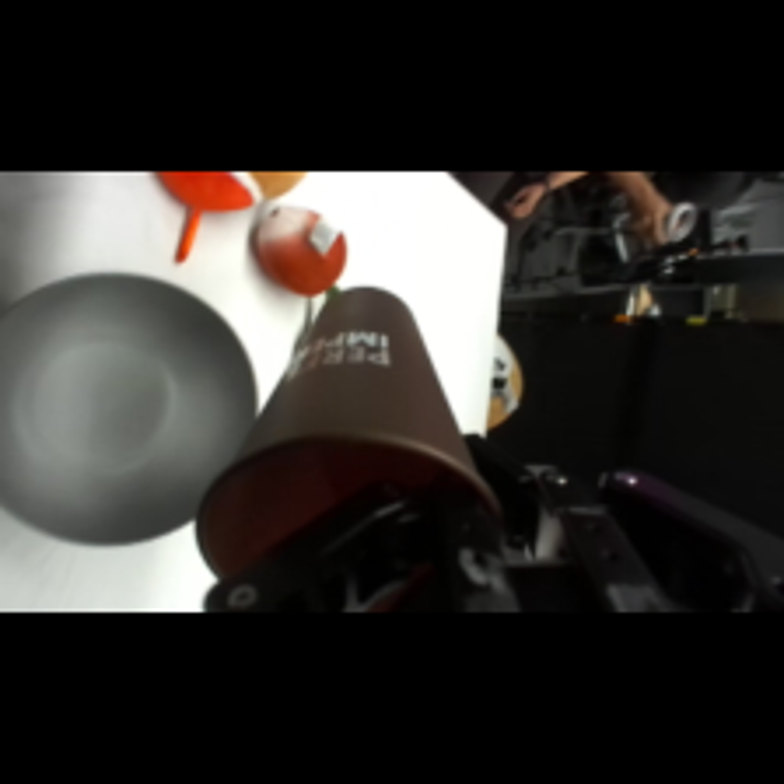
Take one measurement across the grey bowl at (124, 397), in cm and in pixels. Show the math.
Physical span ≈ 17.7 cm
Opposite edges: (127, 278), (127, 540)
Span in the image = 540 - 278 = 262 px
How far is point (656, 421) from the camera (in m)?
1.07
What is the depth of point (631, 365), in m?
1.13
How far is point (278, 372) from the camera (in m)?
0.43
